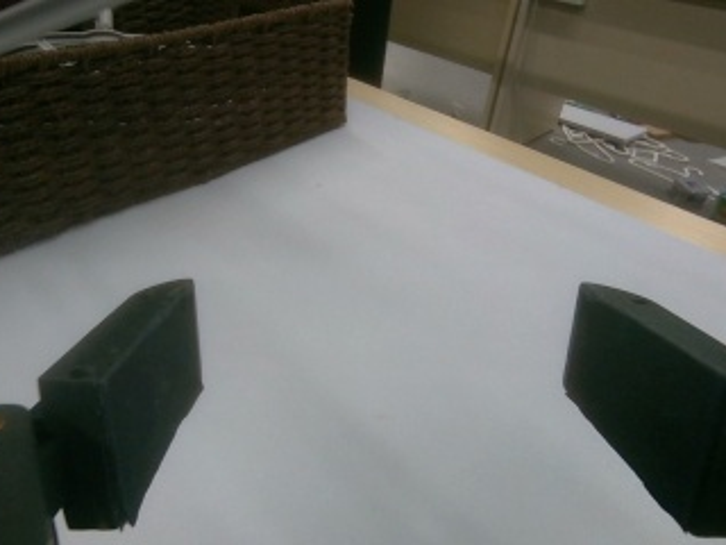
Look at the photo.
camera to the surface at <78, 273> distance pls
31.7 centimetres
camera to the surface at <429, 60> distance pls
211.0 centimetres
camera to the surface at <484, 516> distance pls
22.0 centimetres
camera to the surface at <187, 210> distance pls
38.5 centimetres
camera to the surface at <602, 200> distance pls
47.9 centimetres
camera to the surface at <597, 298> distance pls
9.4 centimetres
